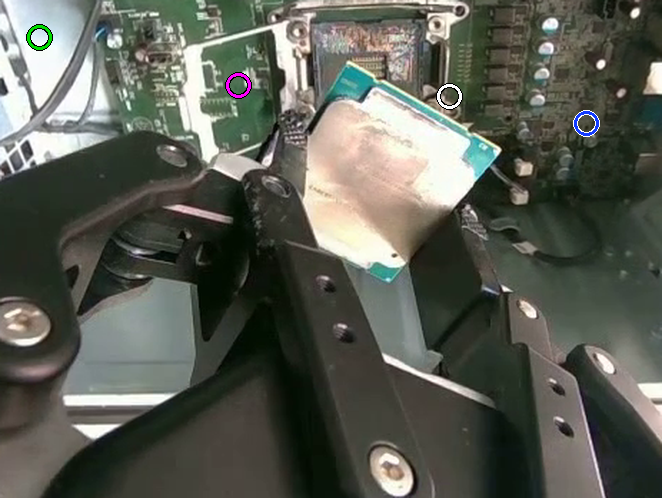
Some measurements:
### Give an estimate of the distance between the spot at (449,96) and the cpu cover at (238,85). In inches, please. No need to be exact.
5

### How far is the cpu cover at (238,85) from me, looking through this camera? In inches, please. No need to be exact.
12

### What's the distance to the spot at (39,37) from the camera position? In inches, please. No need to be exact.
12

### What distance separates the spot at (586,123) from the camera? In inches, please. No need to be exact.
13

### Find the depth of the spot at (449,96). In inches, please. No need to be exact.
12

